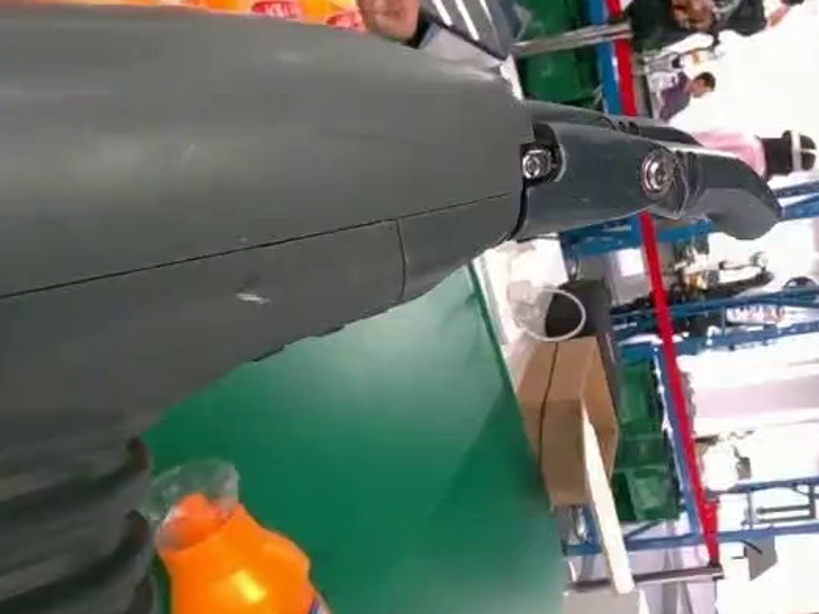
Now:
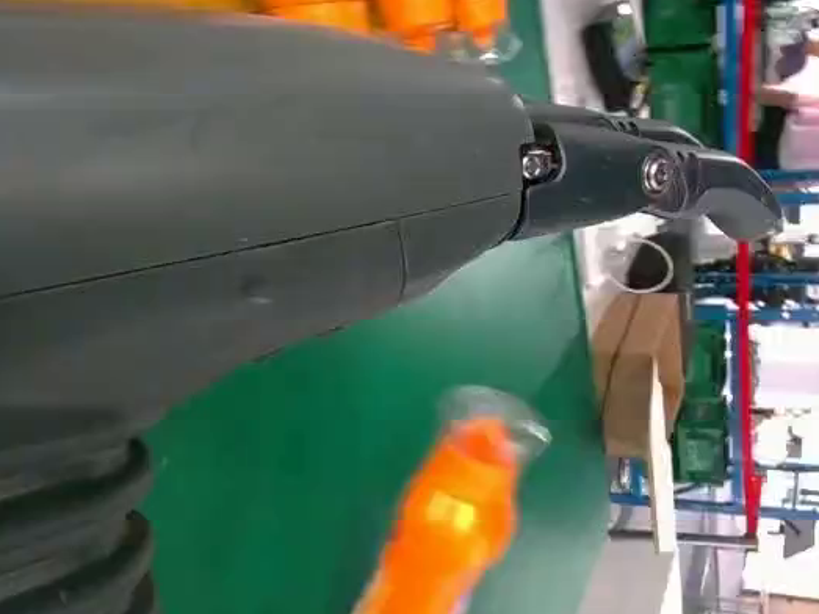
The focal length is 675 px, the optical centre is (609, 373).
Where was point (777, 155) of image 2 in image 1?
hidden
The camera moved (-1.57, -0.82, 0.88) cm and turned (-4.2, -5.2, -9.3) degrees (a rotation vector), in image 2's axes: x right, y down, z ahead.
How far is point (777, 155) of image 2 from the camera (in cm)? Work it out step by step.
Match in image 1: hidden, so can't triangulate
Estimated depth ≈ 263.8 cm
